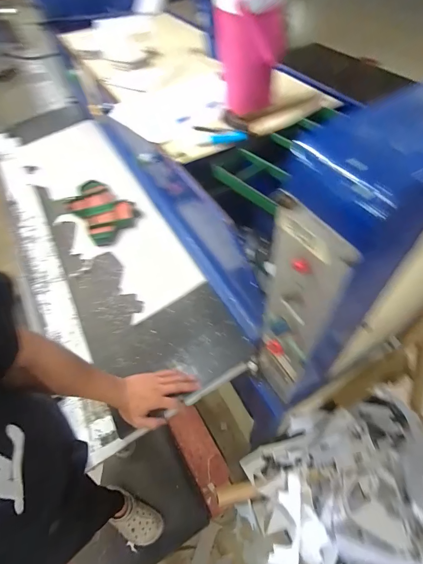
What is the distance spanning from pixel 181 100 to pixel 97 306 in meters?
0.641

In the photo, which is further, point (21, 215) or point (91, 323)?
point (21, 215)

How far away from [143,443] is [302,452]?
0.789m

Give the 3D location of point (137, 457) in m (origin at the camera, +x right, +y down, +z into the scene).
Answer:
(-0.341, 0.808, 1.388)

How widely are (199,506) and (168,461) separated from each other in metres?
0.221

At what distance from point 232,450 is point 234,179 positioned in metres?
1.355

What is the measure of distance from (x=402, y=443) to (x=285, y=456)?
428 mm

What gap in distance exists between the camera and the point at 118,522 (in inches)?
46.20

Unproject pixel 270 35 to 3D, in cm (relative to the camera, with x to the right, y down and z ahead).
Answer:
(11.7, -49.0, 59.2)

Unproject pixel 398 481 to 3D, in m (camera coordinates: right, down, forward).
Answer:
(0.637, 0.679, 0.997)

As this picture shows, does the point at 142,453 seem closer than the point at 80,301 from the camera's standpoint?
No

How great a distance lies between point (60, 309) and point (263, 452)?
784 millimetres

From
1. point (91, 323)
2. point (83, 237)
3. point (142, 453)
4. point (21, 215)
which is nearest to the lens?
point (91, 323)

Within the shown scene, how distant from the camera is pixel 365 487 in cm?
99.3

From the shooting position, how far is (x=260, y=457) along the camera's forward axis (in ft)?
3.199

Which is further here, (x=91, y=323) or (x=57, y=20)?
(x=57, y=20)

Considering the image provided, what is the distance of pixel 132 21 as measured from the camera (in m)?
1.266

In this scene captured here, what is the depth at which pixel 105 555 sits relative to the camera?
1158 millimetres

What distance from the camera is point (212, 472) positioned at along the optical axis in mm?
1322

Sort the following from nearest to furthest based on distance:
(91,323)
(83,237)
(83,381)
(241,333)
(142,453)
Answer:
(83,381) < (241,333) < (91,323) < (83,237) < (142,453)

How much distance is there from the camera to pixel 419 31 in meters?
0.571

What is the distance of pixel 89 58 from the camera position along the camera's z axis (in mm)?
1058

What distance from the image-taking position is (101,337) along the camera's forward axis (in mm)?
764
